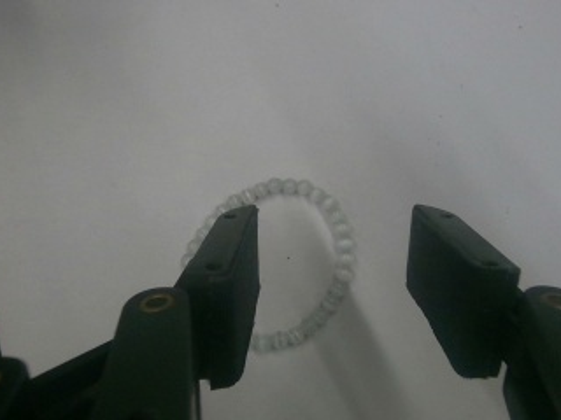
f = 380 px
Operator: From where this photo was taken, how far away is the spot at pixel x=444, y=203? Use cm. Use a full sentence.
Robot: The photo places the spot at pixel x=444, y=203 at a depth of 14.7 cm.
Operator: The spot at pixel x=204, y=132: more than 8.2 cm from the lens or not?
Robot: Yes
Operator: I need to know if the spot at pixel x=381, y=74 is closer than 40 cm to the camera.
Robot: Yes
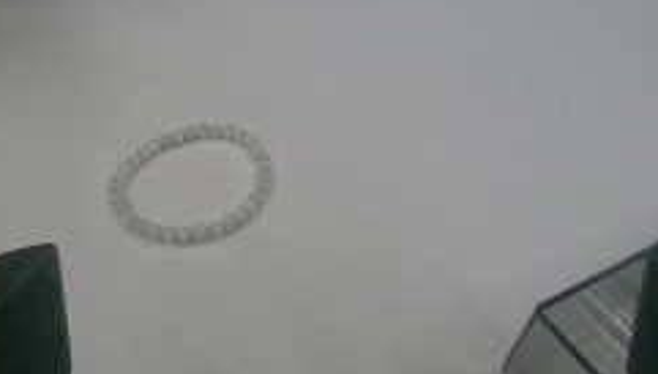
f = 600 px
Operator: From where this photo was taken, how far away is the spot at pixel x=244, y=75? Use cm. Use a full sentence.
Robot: The photo places the spot at pixel x=244, y=75 at a depth of 29.2 cm.
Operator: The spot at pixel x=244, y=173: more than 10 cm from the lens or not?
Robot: Yes
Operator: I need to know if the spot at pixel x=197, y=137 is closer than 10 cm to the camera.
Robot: No
